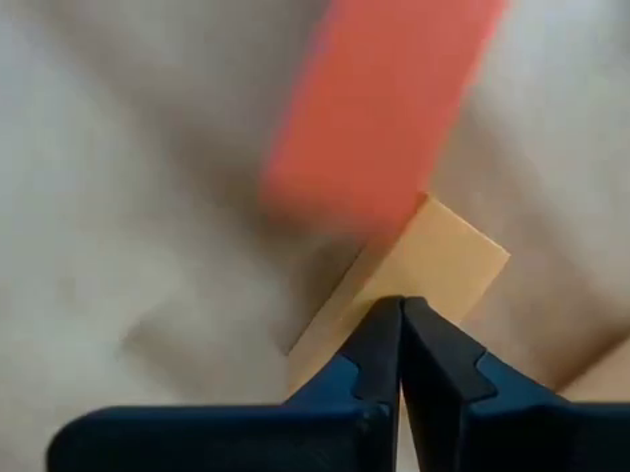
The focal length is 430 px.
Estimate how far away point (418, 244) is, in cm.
10.1
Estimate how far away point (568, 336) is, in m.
0.137
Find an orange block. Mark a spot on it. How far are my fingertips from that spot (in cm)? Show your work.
Where the fingertips would meet: at (403, 315), depth: about 10.9 cm
Orange block: at (398, 47), depth: about 6.8 cm
Ahead = object depth - fingertip depth = 6.8 - 10.9 = -4.1 cm
Right of the fingertips: about -0.5 cm
Down from the fingertips: about -4.9 cm
Straight-line distance = sqrt(ahead^2 + right^2 + down^2) = sqrt((-4.1)^2 + (-0.5)^2 + (-4.9)^2) = 6.4 cm
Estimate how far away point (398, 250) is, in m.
0.100
